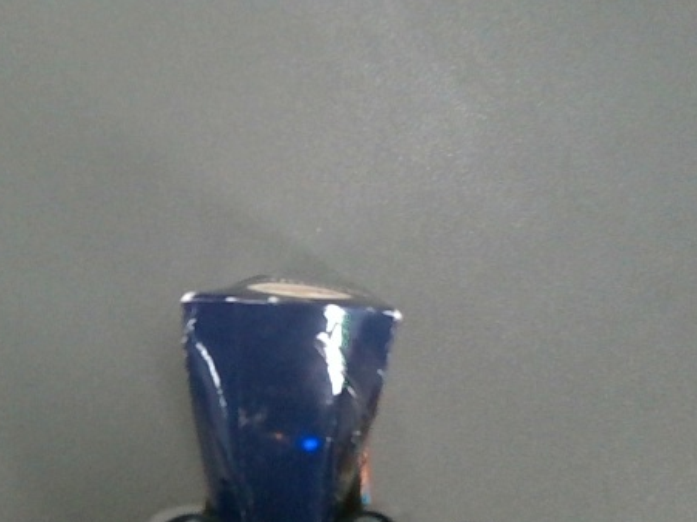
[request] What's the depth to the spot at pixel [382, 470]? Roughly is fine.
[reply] approx. 22 centimeters
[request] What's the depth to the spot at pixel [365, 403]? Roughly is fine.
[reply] approx. 13 centimeters
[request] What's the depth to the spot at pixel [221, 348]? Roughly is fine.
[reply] approx. 12 centimeters
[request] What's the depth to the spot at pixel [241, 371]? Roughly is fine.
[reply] approx. 12 centimeters
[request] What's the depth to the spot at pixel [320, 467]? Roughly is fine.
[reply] approx. 12 centimeters
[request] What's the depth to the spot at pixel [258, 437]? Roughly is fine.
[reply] approx. 12 centimeters
